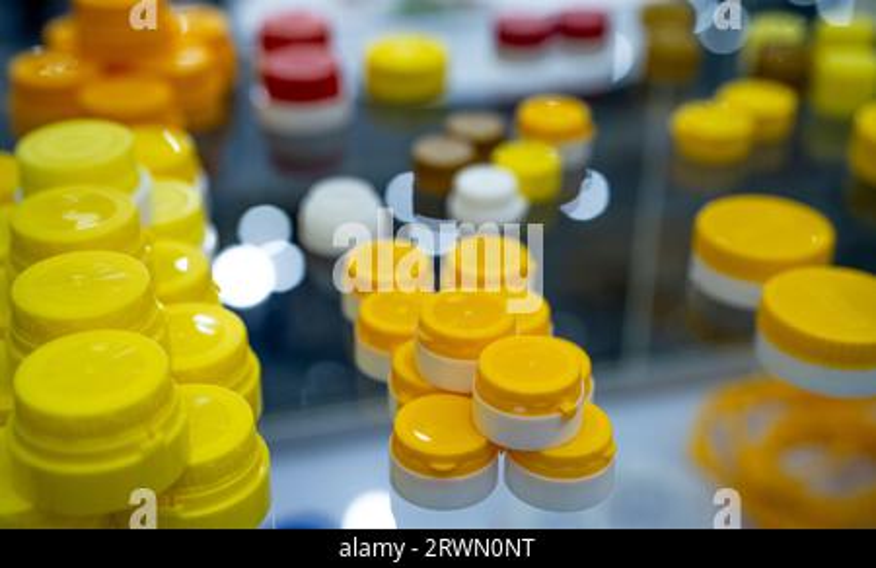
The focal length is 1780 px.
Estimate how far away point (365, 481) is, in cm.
60.7
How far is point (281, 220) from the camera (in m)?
0.75
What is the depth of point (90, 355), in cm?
54.9
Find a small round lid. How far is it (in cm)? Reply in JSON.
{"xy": [762, 236], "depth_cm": 69.0}
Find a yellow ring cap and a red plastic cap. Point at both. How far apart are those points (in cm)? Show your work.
Yellow ring cap: pixel (96, 423), depth ≈ 53.0 cm
Red plastic cap: pixel (300, 74), depth ≈ 80.6 cm
Difference in the image plane ≈ 14.2 cm
Depth difference = 80.6 - 53.0 = 27.6 cm
Total distance = √(difference in the image plane² + depth difference²) = √(14.2² + 27.6²) = 31.0 cm
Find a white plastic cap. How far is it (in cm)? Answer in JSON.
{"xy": [335, 213], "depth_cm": 72.8}
